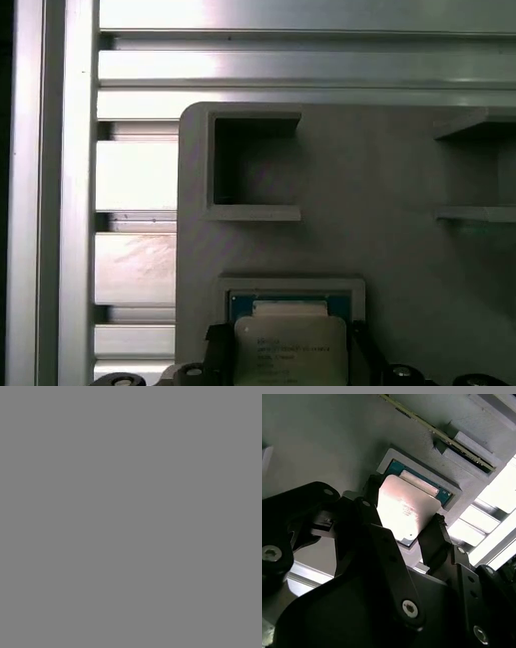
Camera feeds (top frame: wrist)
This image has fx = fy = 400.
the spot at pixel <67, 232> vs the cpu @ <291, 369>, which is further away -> The spot at pixel <67, 232>.
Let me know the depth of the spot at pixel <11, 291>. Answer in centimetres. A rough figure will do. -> Around 17 centimetres.
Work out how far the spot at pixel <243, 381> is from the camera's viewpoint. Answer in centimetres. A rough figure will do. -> Around 14 centimetres.
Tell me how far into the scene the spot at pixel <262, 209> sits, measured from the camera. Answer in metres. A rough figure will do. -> Around 0.13 metres.
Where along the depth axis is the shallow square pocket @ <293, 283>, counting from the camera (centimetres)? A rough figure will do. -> Around 15 centimetres.
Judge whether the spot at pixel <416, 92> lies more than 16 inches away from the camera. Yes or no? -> No.
